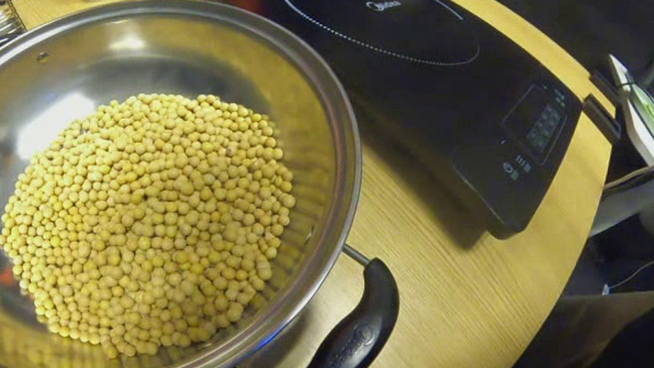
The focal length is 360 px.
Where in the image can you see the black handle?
[340, 348]

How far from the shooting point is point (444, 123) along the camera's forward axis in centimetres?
21.4

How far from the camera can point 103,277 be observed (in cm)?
14.5

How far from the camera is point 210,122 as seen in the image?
0.668 ft

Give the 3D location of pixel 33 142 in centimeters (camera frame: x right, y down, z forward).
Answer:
(-18.5, -3.9, 16.8)

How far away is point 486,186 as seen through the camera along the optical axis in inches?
7.79

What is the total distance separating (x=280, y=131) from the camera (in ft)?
0.652

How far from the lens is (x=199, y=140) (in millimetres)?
196

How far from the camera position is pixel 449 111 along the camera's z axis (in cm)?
22.1

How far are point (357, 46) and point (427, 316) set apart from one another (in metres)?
0.206

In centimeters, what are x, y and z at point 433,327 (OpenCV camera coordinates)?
(7.2, 9.6, 19.6)

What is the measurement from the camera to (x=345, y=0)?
273 millimetres

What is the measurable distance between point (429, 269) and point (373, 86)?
0.440 ft

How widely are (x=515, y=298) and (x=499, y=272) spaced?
1.00 inches

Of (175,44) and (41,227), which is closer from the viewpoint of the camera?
(41,227)

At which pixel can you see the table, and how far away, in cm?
[468,313], 20.6 cm

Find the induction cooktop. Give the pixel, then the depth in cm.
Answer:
[410, 66], 23.7 cm

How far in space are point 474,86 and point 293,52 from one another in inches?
5.75

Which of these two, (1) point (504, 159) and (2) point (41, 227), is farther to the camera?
(1) point (504, 159)
